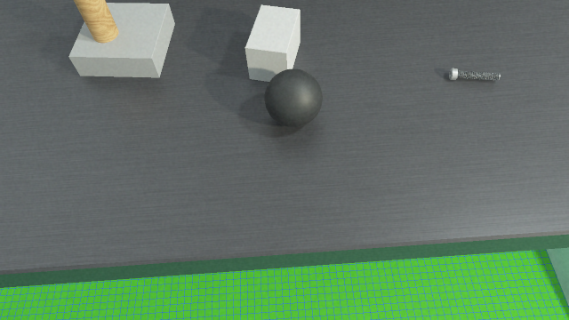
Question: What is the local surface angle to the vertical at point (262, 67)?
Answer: 0°

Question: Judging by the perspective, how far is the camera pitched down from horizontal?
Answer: 58°

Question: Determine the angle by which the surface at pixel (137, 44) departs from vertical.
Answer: 90°

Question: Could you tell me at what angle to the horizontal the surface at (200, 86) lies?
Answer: 0°

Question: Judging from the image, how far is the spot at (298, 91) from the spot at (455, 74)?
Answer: 5 inches

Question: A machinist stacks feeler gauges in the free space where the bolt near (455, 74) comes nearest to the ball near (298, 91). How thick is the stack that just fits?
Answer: 4 inches

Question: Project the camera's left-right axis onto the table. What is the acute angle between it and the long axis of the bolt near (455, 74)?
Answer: 7°

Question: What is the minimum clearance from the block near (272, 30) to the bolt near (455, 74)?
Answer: 5 inches

